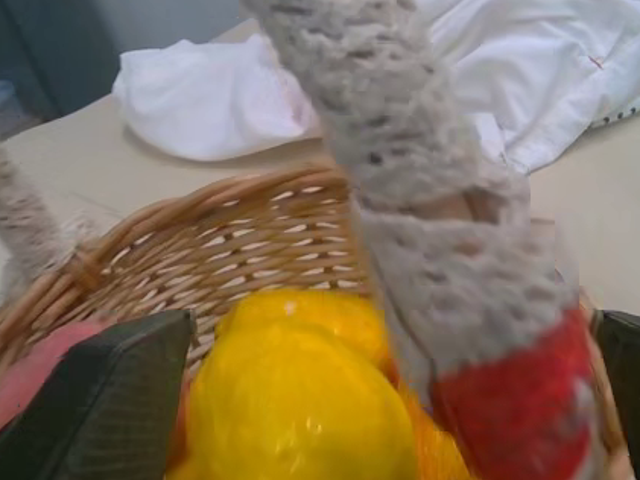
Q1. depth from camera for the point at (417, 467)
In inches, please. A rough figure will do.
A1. Depth: 6 in.

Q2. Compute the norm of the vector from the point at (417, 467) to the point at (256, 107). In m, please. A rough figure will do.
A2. That's roughly 0.37 m.

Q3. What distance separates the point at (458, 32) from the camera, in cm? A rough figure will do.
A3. That's 40 cm.

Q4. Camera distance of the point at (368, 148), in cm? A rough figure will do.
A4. The depth is 7 cm.

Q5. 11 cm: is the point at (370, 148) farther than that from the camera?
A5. No.

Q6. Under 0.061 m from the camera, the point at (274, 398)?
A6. No.

